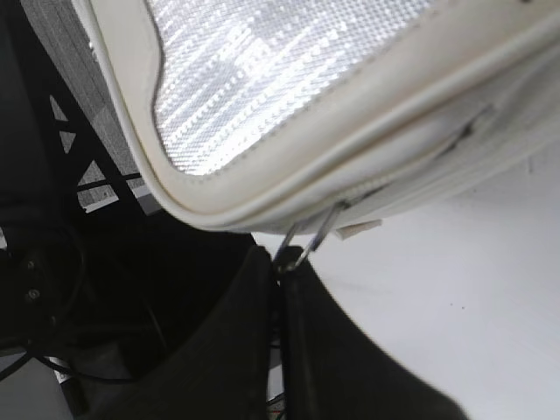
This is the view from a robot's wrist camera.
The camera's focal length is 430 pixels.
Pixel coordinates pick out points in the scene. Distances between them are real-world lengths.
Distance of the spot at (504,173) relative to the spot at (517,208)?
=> 1.8 centimeters
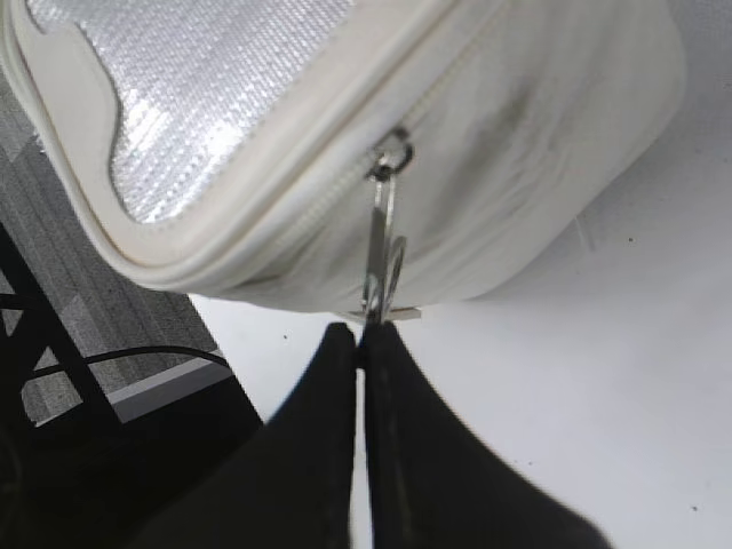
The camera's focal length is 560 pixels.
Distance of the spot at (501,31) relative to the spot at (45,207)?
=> 178.7 centimeters
